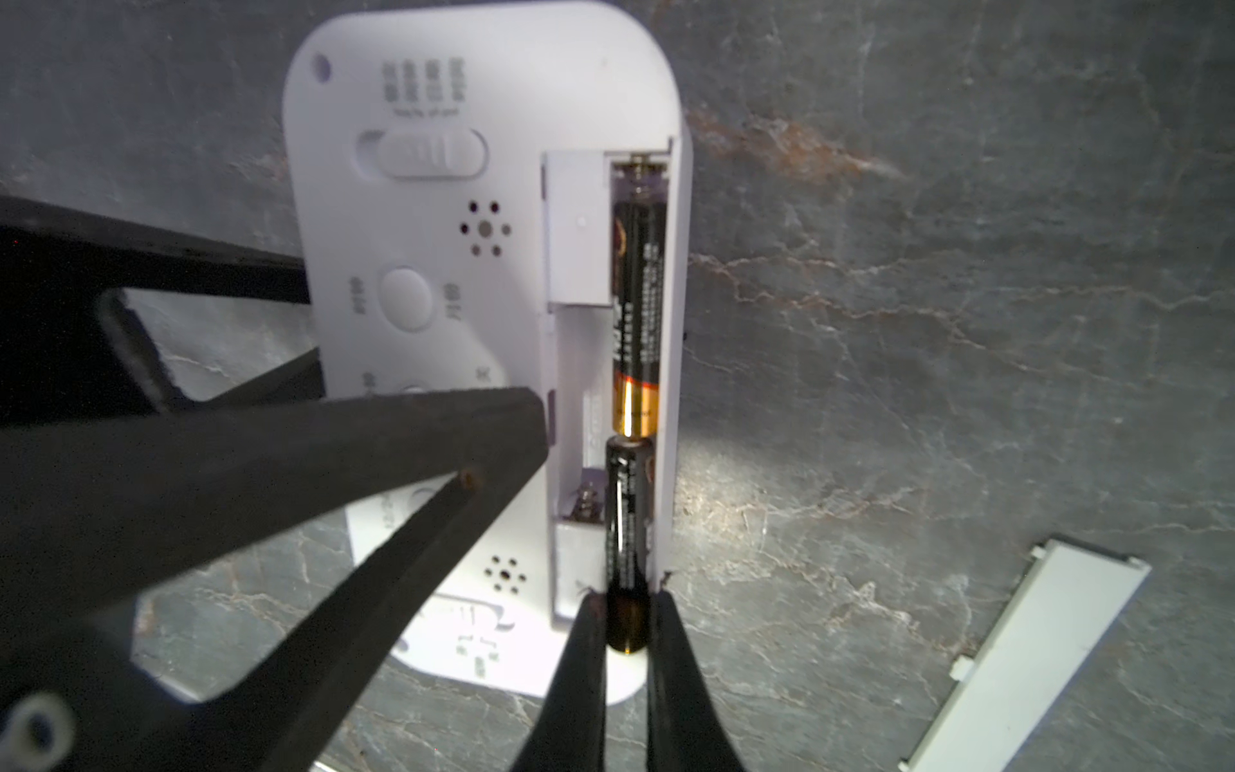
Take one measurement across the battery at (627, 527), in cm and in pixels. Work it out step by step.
True size ≈ 4.3 cm
Edge pixels: (625, 652), (630, 439)
Size in the image = sqrt((630 - 625)^2 + (652 - 439)^2) = 213 px
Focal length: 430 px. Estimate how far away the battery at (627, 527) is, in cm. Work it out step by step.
Distance = focal length * true size / size in the image = 430 * 4.3 / 213 = 8.7 cm
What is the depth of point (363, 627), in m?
0.07
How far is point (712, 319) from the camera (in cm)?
12.2
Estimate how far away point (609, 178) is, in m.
0.07
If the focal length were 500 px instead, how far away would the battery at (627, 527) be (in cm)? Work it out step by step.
Distance = focal length * true size / size in the image = 500 * 4.3 / 213 = 10.1 cm
